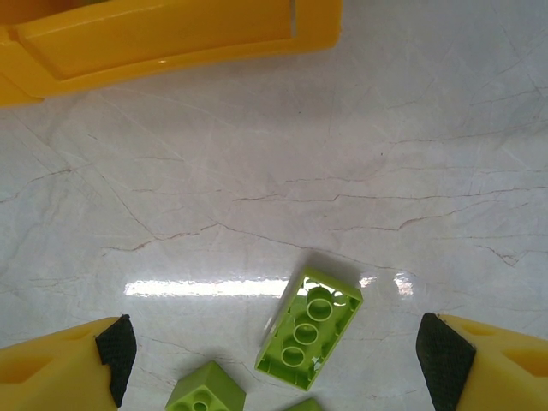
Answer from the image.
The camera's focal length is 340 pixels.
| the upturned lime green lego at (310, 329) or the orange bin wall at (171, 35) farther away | The upturned lime green lego. |
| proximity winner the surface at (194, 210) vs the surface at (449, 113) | The surface at (449, 113). |
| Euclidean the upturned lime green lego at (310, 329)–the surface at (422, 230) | 7.6 centimeters. |
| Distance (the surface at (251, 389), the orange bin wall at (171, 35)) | 19.1 centimeters. |
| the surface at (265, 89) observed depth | 15.3 centimeters. |
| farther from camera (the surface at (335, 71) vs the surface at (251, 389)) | The surface at (251, 389). |
